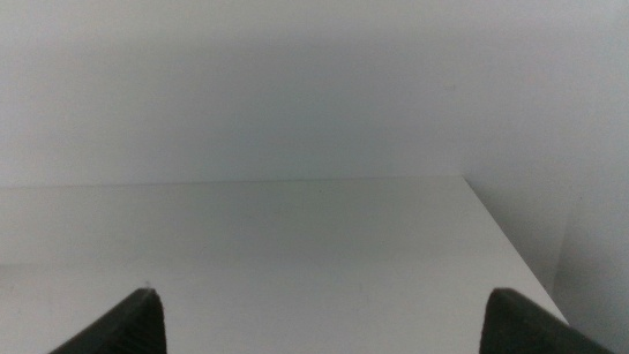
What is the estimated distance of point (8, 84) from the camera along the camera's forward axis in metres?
0.594

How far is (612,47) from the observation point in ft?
1.972

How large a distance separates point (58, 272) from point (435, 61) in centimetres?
45.4

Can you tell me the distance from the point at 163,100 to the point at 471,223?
373 mm

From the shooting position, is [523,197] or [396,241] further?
[523,197]

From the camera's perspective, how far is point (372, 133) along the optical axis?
63.9 cm

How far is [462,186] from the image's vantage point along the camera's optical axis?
2.108 ft

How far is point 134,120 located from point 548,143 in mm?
503

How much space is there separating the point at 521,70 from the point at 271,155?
305 mm

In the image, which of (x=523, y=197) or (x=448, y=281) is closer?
(x=448, y=281)

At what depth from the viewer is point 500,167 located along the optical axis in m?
0.666

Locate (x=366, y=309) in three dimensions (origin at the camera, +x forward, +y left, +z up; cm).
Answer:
(41.7, -4.1, -10.6)

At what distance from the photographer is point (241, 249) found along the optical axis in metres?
0.504

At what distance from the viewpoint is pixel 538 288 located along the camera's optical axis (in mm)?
442

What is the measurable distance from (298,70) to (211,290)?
0.281 m

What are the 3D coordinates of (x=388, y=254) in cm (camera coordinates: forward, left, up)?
(49.5, -7.0, -7.3)

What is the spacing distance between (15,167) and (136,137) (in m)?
0.161

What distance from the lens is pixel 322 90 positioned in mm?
614

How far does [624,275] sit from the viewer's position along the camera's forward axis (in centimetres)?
58.8

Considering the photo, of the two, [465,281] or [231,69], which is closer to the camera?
[465,281]

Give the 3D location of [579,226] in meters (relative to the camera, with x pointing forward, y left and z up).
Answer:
(0.672, -0.331, -0.062)

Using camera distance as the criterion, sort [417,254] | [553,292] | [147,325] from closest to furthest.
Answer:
[147,325], [417,254], [553,292]

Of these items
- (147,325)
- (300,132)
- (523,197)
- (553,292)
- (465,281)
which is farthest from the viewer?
(553,292)
